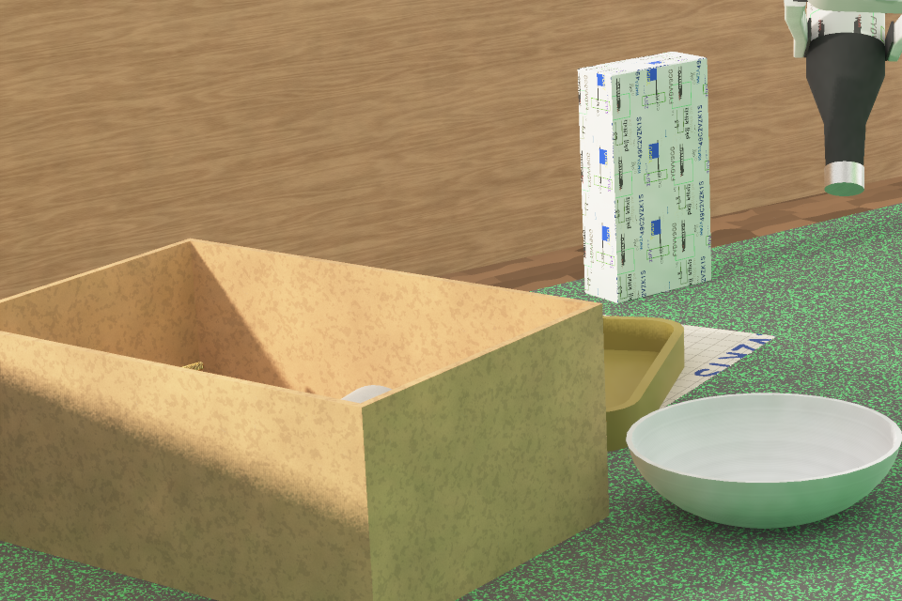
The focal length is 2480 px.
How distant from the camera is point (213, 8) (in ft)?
14.832

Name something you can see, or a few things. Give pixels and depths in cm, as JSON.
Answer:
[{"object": "box", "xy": [645, 176], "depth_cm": 173.6}]

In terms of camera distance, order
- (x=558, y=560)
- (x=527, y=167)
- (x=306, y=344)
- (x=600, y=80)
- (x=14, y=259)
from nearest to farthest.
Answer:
(x=558, y=560), (x=306, y=344), (x=600, y=80), (x=14, y=259), (x=527, y=167)

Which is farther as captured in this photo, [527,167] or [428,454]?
[527,167]

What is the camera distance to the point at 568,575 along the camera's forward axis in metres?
1.268

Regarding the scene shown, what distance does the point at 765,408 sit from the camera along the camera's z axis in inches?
55.28

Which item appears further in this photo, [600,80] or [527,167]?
[527,167]

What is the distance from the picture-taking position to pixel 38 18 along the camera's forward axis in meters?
4.336

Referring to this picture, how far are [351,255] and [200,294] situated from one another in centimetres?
330.3

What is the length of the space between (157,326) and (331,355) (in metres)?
0.112

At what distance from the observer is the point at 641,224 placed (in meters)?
1.743

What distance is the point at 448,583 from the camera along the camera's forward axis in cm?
123.6

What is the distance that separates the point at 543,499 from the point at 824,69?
695 millimetres

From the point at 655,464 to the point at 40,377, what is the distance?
32.5cm

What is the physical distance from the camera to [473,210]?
16.169 feet

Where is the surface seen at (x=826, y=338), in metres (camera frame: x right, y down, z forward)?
(0.249, 0.025, 1.643)

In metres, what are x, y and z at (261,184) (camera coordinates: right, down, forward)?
(-0.355, -0.218, 4.651)

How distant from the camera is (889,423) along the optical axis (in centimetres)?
134.7
